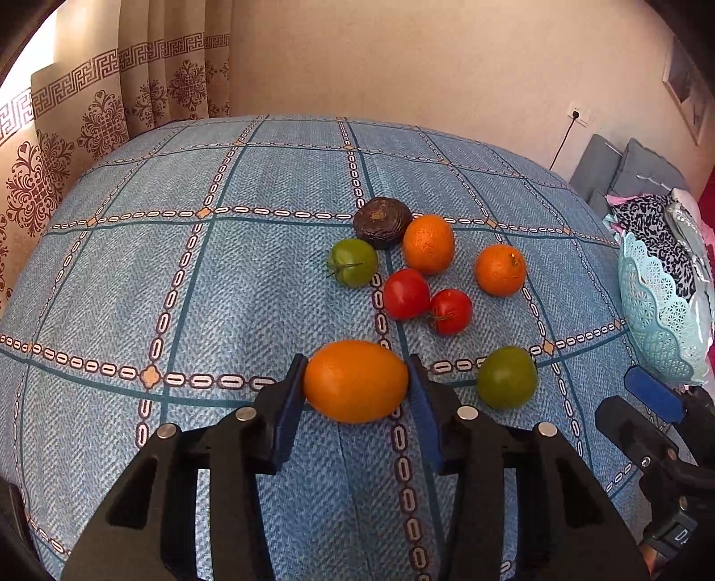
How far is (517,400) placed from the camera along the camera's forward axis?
0.381 ft

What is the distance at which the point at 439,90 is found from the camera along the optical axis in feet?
2.68

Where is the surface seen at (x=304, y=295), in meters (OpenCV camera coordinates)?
(-0.029, 0.001, 0.160)

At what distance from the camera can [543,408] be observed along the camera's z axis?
0.13 m

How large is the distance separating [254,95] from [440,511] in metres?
1.17

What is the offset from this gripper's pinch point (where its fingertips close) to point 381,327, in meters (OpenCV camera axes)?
(0.016, -0.015, 0.024)

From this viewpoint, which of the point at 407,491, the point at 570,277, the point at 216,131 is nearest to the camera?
the point at 407,491

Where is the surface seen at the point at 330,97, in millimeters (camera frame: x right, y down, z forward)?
(-87, -731, 835)

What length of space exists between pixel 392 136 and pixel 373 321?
1.019ft

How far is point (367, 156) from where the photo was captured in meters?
0.28

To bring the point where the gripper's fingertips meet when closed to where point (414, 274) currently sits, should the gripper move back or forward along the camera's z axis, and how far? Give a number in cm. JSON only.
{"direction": "forward", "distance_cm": 2.1}

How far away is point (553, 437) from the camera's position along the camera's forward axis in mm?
58

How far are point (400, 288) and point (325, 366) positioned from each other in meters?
0.07

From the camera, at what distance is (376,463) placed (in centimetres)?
10.9

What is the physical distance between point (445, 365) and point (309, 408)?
77 millimetres

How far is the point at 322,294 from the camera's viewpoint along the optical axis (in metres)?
0.16

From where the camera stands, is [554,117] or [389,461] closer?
[389,461]

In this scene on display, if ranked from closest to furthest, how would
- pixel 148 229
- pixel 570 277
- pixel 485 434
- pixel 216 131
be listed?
1. pixel 485 434
2. pixel 148 229
3. pixel 570 277
4. pixel 216 131

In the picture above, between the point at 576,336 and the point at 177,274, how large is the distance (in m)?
0.30

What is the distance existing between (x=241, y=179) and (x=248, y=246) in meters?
0.09

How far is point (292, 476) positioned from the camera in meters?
0.10

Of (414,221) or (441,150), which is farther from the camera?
(441,150)

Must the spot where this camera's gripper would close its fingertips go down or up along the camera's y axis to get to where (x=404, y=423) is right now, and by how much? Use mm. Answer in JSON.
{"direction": "down", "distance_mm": 29}

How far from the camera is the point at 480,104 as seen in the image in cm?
85.0

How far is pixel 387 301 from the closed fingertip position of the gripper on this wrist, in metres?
0.04

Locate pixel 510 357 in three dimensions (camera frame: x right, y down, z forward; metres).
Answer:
(0.080, 0.033, 0.122)

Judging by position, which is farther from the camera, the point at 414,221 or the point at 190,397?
the point at 414,221
